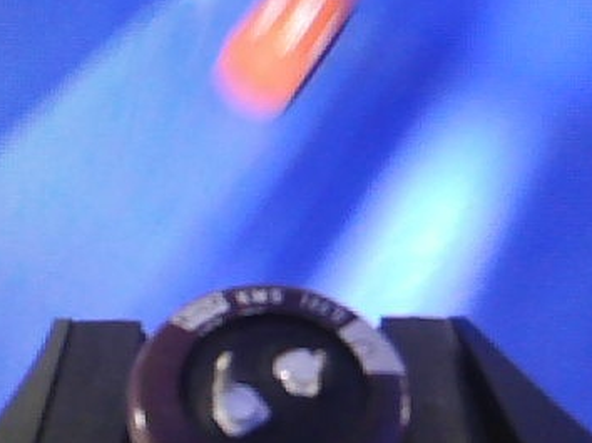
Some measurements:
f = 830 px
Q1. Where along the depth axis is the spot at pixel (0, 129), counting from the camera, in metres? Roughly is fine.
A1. 0.37 m

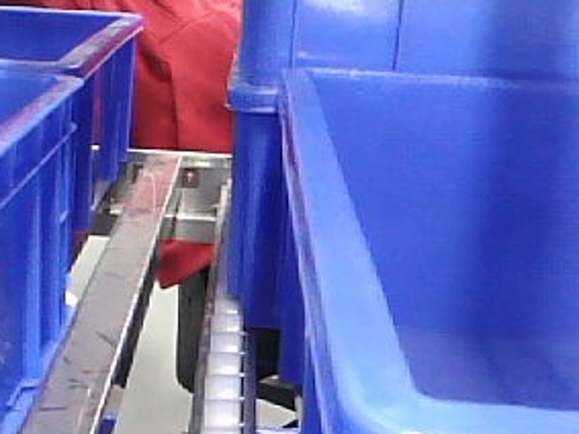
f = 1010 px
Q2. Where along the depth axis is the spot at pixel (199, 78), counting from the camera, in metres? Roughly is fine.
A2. 1.24 m

